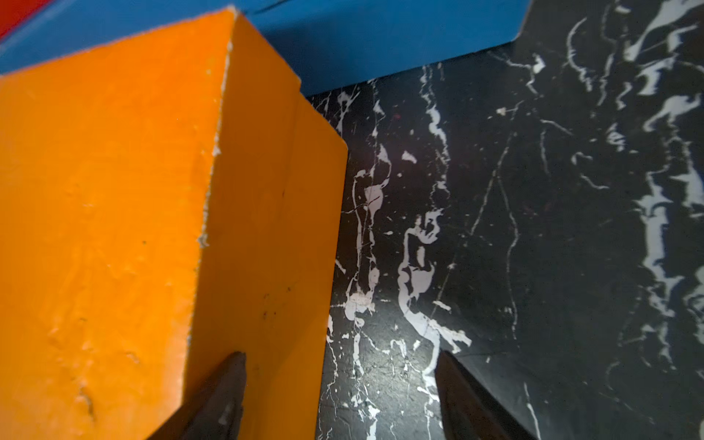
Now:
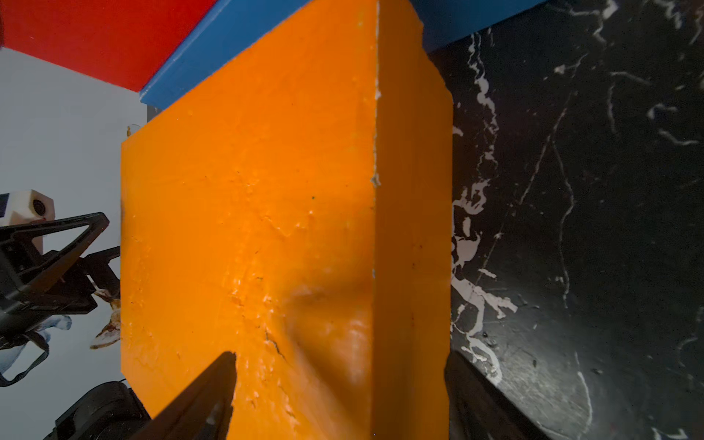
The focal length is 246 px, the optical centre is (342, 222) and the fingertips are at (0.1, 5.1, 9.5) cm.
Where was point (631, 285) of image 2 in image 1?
[567, 315]
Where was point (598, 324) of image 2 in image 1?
[543, 354]
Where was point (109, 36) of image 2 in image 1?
out of view
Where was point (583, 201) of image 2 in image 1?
[525, 234]
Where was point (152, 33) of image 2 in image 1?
out of view
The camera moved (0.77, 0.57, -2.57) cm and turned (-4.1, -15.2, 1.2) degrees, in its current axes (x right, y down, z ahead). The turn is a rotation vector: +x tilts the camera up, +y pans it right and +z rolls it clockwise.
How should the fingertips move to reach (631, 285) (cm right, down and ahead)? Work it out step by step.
Same point in image 1: (567, 315)
Lens distortion: small
With the camera's turn undone = (567, 315) rotated by (4.1, 15.2, -1.2) degrees = (722, 318)
Shift in x = 722 − 631 = 91 px
Pixels from centre = 722 − 342 = 380 px
Depth = (focal length × move right − pixels from centre × move ahead) / shift = (246 × 0.77 − 380 × (-2.57)) / 91 = (189.42 − (-976.6)) / 91 = 1166.02 / 91 = 12.8 cm
Right of the camera ≈ 15.1 cm
Down from the camera ≈ 3.1 cm
From the fingertips = (right, down, depth) − fingertips = (15.1, 3.1, 12.8) − (0.1, 5.1, 9.5) = (15.0, -2.0, 3.3) cm
Is that point where the fingertips would close? no
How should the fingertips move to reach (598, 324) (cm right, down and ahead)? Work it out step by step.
Same point in image 1: (543, 354)
Lens distortion: small
With the camera's turn undone = (543, 354) rotated by (4.1, 15.2, -1.2) degrees = (676, 364)
Shift in x = 676 − 598 = 78 px
Pixels from centre = 676 − 342 = 334 px
Depth = (focal length × move right − pixels from centre × move ahead) / shift = (246 × 0.77 − 334 × (-2.57)) / 78 = (189.42 − (-858.38)) / 78 = 1047.8 / 78 = 13.4 cm
Right of the camera ≈ 14.0 cm
Down from the camera ≈ 5.2 cm
From the fingertips = (right, down, depth) − fingertips = (14.0, 5.2, 13.4) − (0.1, 5.1, 9.5) = (13.9, 0.1, 3.9) cm
Is that point where the fingertips would close? no
